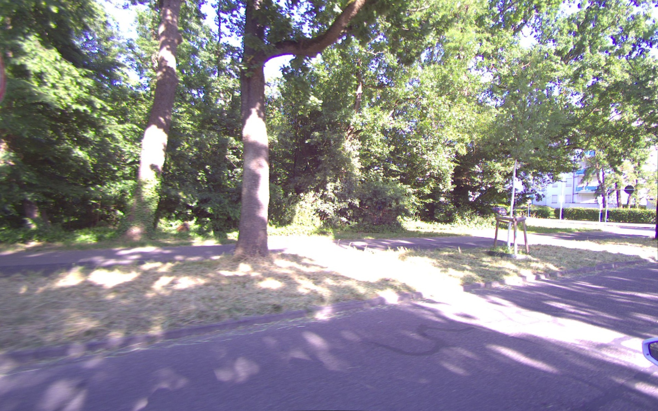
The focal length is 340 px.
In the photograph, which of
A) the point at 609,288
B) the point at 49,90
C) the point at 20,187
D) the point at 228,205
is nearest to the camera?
the point at 609,288

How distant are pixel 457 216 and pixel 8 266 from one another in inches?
778

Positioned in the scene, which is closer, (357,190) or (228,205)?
(228,205)

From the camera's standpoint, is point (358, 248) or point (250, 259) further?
point (358, 248)

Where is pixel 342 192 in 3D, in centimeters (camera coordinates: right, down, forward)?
(52, -69, 1595)

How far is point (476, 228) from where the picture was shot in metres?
17.2

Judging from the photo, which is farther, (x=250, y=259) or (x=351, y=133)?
(x=351, y=133)

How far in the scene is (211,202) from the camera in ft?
42.9

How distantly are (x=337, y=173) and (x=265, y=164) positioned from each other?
10664 mm

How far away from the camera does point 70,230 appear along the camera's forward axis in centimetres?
1010

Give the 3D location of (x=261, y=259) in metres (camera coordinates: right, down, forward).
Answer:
(-1.46, 1.02, 7.03)

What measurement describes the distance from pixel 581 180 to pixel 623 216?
19647 mm

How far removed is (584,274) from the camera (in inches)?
309

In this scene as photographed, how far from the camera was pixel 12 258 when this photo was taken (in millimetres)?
6522

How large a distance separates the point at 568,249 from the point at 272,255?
9.79 metres

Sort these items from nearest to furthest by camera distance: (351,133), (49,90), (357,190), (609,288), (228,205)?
(609,288) < (49,90) < (228,205) < (357,190) < (351,133)

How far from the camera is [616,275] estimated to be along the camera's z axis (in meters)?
7.68

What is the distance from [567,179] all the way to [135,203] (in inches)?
2633

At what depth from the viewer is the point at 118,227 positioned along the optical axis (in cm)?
1058

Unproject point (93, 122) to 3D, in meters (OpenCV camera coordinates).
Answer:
(-7.22, -2.49, 10.21)

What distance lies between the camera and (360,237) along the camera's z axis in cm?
1198

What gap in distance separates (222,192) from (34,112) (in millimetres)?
6475

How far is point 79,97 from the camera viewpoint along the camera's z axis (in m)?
9.21
